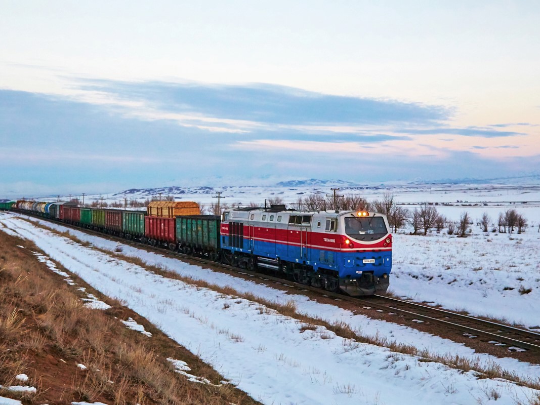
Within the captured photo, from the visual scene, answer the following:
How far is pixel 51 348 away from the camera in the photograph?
340 inches

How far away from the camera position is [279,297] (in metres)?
22.5

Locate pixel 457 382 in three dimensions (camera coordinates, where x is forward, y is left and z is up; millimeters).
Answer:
(9759, -3870, -3721)

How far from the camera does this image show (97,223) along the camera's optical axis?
222 ft

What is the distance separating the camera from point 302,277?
80.9 ft

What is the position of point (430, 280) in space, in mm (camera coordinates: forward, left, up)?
(24986, -8493, -4132)

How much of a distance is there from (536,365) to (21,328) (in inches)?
489

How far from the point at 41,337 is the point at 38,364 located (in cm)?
133

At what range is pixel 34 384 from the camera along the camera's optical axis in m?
6.49

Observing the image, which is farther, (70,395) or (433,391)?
(433,391)

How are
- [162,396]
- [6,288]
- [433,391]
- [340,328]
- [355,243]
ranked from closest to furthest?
[162,396]
[433,391]
[6,288]
[340,328]
[355,243]

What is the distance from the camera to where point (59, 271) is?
26.8m

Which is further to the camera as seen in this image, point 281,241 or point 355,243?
point 281,241

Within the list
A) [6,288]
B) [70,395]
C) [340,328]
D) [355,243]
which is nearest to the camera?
[70,395]

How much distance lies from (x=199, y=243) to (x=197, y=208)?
12201mm

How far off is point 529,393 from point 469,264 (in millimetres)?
20366

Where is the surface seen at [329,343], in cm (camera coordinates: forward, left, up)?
(1362, -170, -406)

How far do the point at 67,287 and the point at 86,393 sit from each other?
45.7ft

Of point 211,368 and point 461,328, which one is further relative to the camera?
point 461,328

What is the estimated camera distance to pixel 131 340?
472 inches

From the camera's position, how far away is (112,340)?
443 inches

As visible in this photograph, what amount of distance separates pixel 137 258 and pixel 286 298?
19.3m

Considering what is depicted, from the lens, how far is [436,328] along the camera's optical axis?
1621 centimetres
